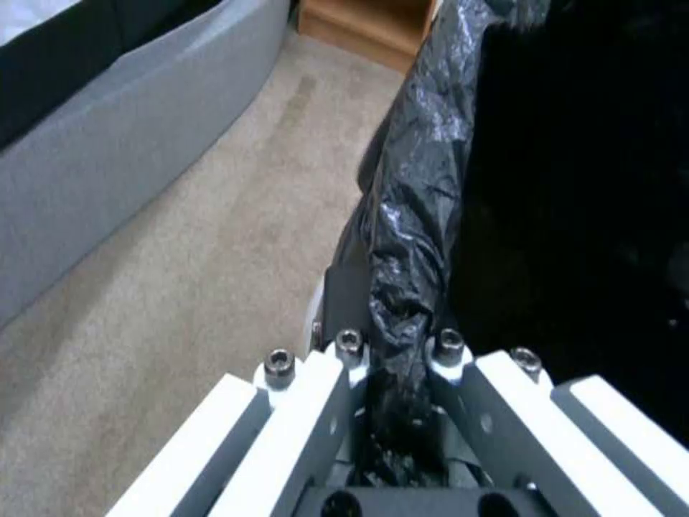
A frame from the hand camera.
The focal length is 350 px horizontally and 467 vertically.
Operator: From this vantage point, how far off is the spot at [245, 245], in cm?
Robot: About 62.0 cm
Operator: Depth comparison between the spot at [241, 406] and the spot at [138, 48]: which is farther?
Robot: The spot at [138, 48]
Operator: Give me the depth of the spot at [321, 36]. Measure in cm.
Robot: About 113.2 cm
Operator: Report the depth value at the spot at [21, 143]. Measure in cm.
Robot: About 38.9 cm
